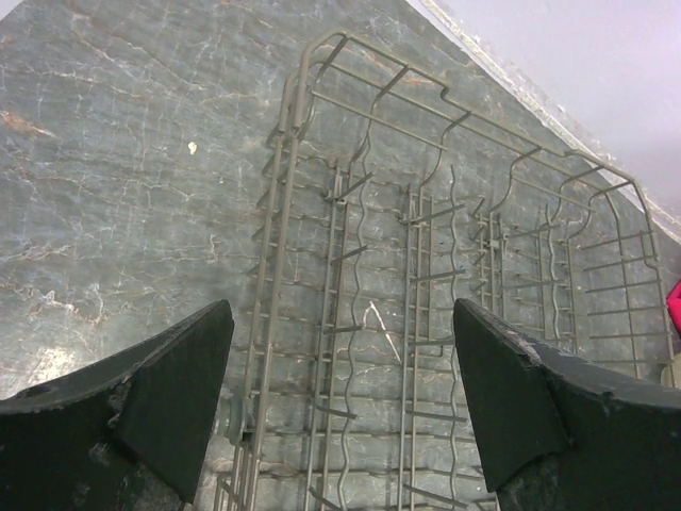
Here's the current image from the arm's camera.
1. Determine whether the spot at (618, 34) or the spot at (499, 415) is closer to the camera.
The spot at (499, 415)
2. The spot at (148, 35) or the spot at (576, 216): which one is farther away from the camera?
The spot at (576, 216)
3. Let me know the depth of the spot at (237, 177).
Approximately 34.7 cm
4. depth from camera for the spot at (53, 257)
Approximately 27.2 cm
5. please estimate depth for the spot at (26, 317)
Approximately 25.7 cm
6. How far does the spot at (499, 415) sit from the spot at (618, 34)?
Approximately 54.0 cm
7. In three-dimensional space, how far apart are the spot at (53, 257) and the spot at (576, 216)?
Approximately 59.6 cm
